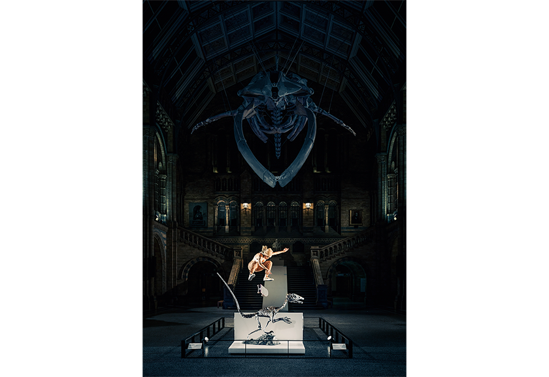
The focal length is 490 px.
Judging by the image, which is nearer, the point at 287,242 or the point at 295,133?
the point at 295,133

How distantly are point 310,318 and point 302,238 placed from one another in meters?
2.78

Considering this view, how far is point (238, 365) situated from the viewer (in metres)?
10.7

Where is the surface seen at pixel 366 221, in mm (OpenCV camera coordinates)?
(3400, 1214, 18031)

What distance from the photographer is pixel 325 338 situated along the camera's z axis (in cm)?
1342

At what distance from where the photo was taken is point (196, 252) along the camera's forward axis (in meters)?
17.6

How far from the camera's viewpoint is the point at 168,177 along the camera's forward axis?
18828mm

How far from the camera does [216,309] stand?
17.5 metres

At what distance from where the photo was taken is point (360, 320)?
54.1 feet

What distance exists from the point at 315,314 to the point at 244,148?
20.7 ft

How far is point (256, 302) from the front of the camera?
53.3 ft

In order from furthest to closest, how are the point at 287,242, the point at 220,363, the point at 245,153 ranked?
the point at 287,242
the point at 245,153
the point at 220,363

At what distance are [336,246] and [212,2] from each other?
31.0 feet

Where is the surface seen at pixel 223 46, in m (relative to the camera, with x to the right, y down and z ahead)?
(-1.81, -5.00, 17.31)

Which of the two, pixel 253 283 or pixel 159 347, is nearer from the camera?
pixel 159 347

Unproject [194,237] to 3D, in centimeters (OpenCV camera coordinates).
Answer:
(-291, 177, 1780)

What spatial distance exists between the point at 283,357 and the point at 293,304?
417 centimetres

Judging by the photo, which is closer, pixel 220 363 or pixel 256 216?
pixel 220 363

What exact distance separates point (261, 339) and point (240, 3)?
1048 cm

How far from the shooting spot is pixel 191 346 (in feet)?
36.2

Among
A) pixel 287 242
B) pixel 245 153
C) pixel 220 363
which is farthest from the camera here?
pixel 287 242

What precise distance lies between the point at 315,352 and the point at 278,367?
4.56ft

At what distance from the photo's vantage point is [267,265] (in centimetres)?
1285
